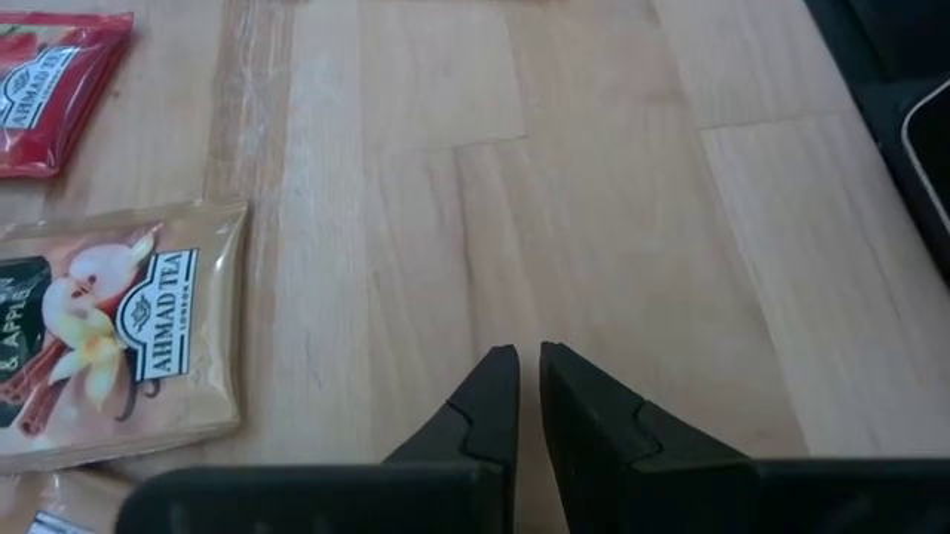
If the gripper swept sideways toward the tan packet near (120,279), which of its sides, left or right, would the gripper reach first, as seen from the camera? Return JSON.
Answer: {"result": "right"}
Nudging the tan packet near (120,279) sideways with fingers on its left side in the camera's view: toward the gripper or away from the gripper? Return JSON.
Answer: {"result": "toward the gripper"}
If the red packet near (61,46) were pushed farther away from the gripper in the camera view, which side of the gripper would it end up on, right or left? Return JSON.
Answer: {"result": "left"}
